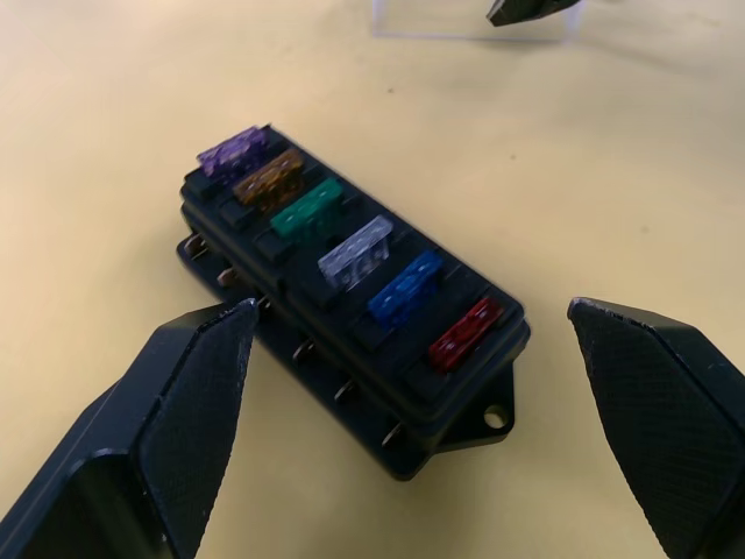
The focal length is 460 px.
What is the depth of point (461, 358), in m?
0.106
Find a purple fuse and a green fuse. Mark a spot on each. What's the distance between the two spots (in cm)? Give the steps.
Purple fuse: pixel (239, 154), depth ≈ 14.6 cm
Green fuse: pixel (309, 218), depth ≈ 12.9 cm
Offset in the image plane ≈ 3.3 cm
Depth offset = 14.6 − 12.9 = 1.7 cm
Distance = √(offset in the image plane² + depth offset²) = √(3.3² + 1.7²) = 3.7 cm
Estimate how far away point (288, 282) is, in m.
0.123
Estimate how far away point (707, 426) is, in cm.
6.3
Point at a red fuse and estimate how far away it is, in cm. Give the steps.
Position in the image: (459, 340)
Opposite edges: (432, 366), (496, 303)
Apparent size = √((496 − 432)² + (366 − 303)²) = 90 px
Physical size ≈ 2.2 cm
Distance from the camera = focal length × physical size / apparent size = 460 × 2.2 / 90 = 11.2 cm
